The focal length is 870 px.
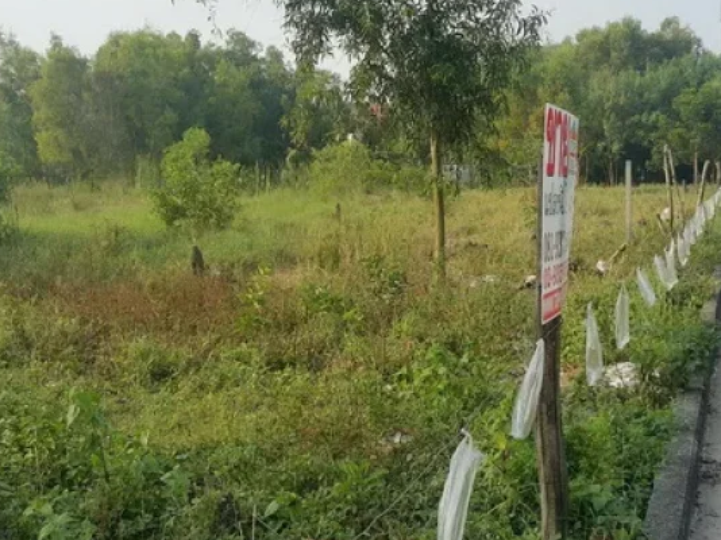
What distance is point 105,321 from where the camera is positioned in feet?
25.9

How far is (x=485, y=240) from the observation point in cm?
1385

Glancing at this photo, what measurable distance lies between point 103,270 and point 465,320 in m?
5.45

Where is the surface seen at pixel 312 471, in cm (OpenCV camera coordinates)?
(-23, 98, 423)

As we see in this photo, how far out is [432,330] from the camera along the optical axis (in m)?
7.12

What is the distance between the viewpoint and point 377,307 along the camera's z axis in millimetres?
7974

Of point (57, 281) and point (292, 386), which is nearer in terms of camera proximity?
point (292, 386)

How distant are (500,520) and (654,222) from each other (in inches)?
537

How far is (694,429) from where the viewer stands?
495 cm

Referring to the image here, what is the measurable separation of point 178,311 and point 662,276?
473 centimetres

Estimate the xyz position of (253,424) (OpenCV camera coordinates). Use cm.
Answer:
(-60, 87, 491)

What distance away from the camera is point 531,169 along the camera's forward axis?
861 centimetres

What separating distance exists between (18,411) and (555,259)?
11.1 feet

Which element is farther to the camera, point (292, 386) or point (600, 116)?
point (600, 116)

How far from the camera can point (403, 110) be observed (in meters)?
8.64

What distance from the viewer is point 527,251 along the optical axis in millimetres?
12039

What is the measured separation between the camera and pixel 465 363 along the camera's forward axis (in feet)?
19.8

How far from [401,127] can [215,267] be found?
11.6ft

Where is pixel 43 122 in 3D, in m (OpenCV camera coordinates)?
(-11.45, -5.34, 31.93)

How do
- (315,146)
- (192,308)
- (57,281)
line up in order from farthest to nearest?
(315,146), (57,281), (192,308)

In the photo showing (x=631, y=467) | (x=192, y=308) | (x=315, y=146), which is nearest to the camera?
(x=631, y=467)

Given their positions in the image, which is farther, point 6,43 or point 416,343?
point 6,43

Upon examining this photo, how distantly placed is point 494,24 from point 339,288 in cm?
302
